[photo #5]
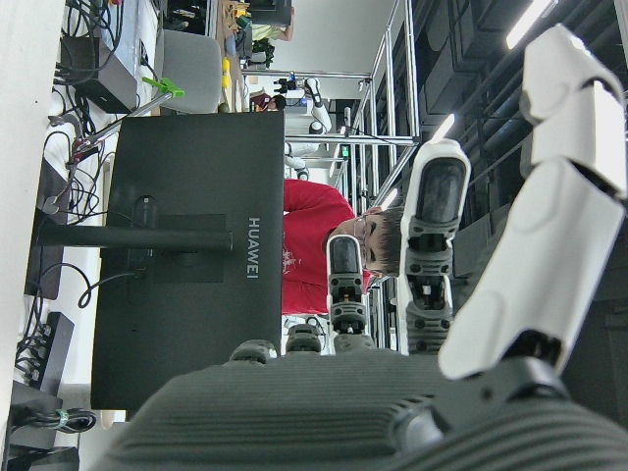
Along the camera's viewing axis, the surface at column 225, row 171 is 32.8 in out.
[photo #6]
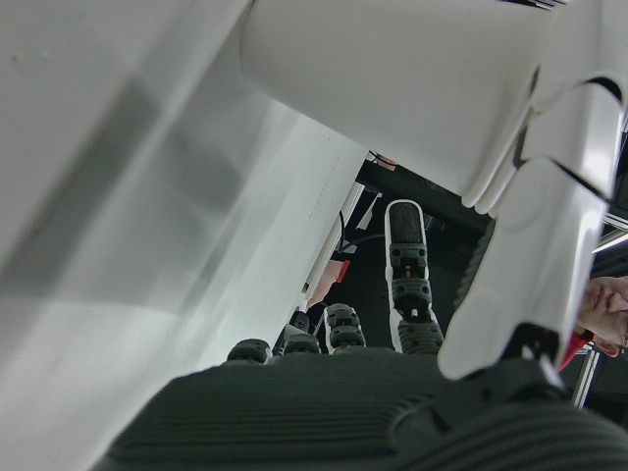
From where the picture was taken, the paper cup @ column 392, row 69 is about 5.9 in away.
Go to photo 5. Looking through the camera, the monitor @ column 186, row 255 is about 31.2 in away.
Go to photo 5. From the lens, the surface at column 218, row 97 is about 79.2 in away.
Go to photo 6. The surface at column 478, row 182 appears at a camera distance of 6.3 in.
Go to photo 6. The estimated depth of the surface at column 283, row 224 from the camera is 13.3 in.
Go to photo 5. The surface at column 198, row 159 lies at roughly 33.2 in from the camera.
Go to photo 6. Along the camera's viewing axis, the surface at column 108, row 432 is 8.3 in out.
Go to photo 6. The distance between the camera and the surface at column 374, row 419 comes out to 3.3 in.
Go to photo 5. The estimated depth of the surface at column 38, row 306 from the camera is 30.3 in.
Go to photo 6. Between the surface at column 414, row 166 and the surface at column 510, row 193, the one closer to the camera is the surface at column 510, row 193.
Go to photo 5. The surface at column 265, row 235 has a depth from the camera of 31.4 in.
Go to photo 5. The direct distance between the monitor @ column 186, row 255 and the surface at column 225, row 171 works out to 6.6 in.
